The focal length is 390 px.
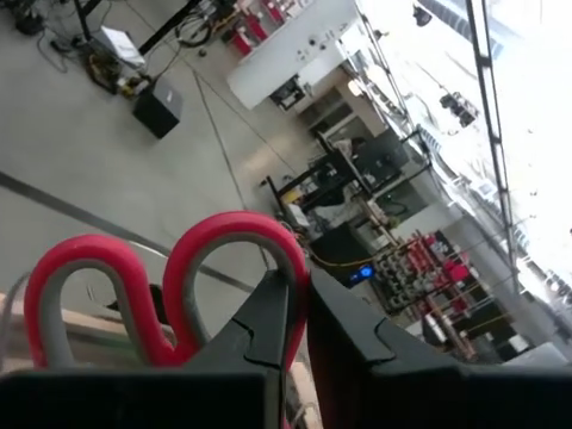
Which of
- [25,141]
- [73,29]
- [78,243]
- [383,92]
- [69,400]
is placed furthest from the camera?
[383,92]

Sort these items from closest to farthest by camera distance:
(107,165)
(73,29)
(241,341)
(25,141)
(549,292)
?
(241,341), (25,141), (107,165), (73,29), (549,292)

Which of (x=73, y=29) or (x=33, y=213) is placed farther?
(x=73, y=29)

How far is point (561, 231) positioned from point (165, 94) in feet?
14.52

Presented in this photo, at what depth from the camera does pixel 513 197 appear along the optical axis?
4.63 meters

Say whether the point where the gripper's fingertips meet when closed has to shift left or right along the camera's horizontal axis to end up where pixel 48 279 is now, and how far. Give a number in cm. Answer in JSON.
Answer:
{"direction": "left", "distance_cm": 6.1}

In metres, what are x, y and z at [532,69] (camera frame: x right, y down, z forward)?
(2.207, -1.303, 3.608)

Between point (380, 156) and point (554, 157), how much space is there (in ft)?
5.77

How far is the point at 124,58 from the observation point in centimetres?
261.3

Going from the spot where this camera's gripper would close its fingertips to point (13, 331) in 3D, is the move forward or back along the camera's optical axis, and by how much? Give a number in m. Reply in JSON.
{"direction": "forward", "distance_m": 0.113}

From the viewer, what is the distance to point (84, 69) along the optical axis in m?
2.46

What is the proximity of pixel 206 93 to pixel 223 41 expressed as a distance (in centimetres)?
120.4

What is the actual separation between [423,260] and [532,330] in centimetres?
144.3

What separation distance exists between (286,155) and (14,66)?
351.0 cm

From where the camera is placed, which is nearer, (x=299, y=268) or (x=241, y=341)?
(x=241, y=341)

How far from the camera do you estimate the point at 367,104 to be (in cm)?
525.5

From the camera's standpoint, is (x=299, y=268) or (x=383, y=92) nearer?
(x=299, y=268)

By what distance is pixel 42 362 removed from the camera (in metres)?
0.09

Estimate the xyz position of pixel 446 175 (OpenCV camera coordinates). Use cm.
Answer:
(194.3, -47.1, 483.3)

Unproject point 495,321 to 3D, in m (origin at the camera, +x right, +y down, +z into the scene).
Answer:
(2.479, 1.271, 4.720)

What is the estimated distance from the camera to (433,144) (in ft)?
16.06

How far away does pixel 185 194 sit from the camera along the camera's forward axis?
2640 millimetres

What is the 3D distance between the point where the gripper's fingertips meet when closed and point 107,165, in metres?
2.21

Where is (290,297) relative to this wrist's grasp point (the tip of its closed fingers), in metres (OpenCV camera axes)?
(-0.002, 0.000, -0.014)

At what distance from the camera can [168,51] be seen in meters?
3.86

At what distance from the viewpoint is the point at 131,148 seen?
2.39m

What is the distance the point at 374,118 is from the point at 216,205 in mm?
3092
